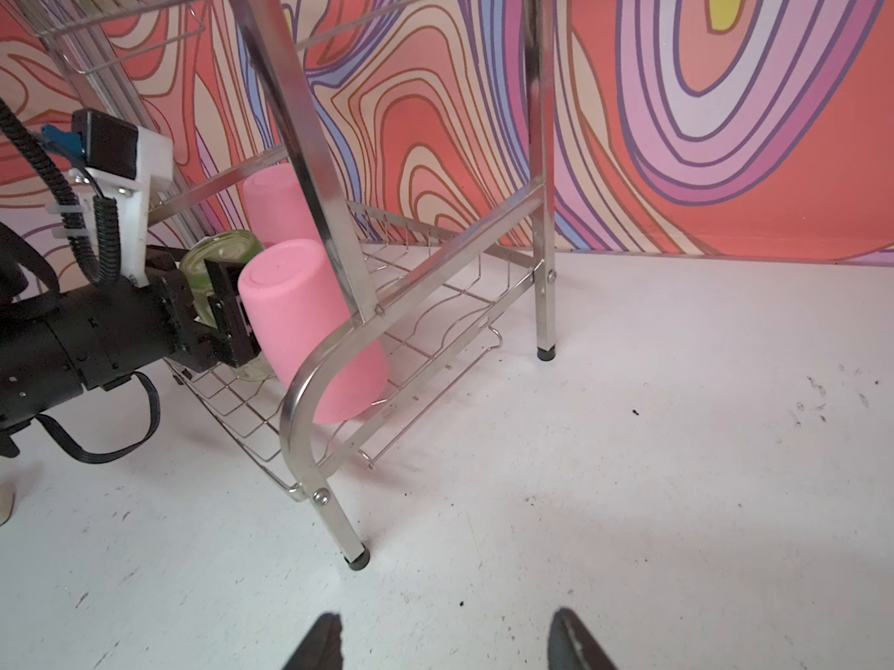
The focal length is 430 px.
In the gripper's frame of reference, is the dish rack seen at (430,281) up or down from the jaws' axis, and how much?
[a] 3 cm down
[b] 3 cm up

b

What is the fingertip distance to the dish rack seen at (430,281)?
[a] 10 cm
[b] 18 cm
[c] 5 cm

b

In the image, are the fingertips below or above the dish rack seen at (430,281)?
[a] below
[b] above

a

